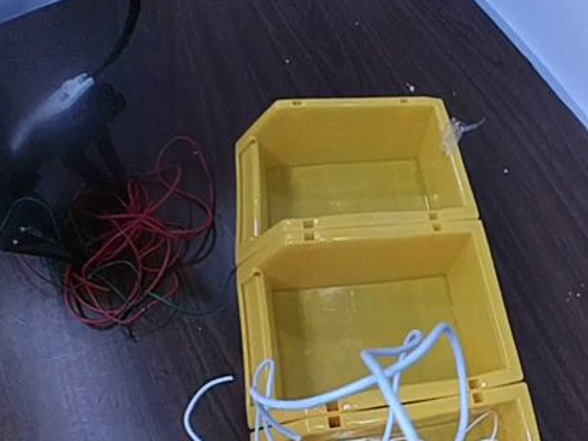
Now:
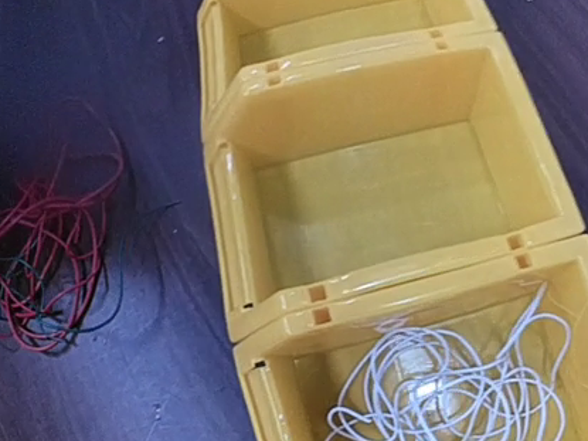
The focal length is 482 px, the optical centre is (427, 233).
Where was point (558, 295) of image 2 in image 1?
[500, 422]
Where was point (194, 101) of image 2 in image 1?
[223, 218]
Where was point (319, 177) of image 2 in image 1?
[324, 306]
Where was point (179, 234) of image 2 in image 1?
[203, 332]
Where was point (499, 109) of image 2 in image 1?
[471, 279]
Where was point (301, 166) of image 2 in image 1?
[310, 294]
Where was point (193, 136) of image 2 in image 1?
[220, 250]
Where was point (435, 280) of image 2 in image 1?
[415, 405]
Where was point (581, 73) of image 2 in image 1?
[538, 241]
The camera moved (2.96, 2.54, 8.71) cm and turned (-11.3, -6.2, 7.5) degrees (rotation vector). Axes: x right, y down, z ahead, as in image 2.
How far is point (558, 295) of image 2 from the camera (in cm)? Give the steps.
In image 1: (500, 422)
Lens distortion: too large to triangulate
Depth by eye: about 22.8 cm
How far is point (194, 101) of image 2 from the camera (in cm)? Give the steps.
In image 1: (223, 218)
Lens distortion: too large to triangulate
Depth by eye: about 31.1 cm
